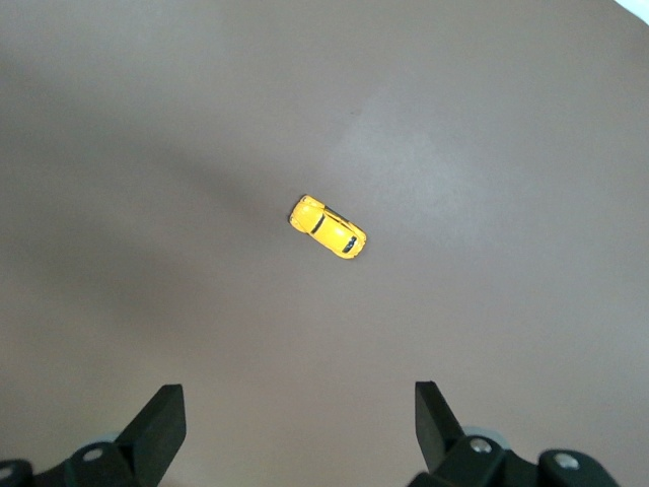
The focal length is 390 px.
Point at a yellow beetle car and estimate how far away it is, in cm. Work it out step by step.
Position in the image: (311, 217)
Edges: (295, 207), (361, 249)
Apparent size = sqrt((361 - 295)^2 + (249 - 207)^2) = 78 px
Physical size: about 10.1 cm
Distance from the camera = focal length * physical size / apparent size = 390 * 10.1 / 78 = 50.5 cm
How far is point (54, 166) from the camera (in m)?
0.522
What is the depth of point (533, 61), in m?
0.491
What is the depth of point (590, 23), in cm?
48.2
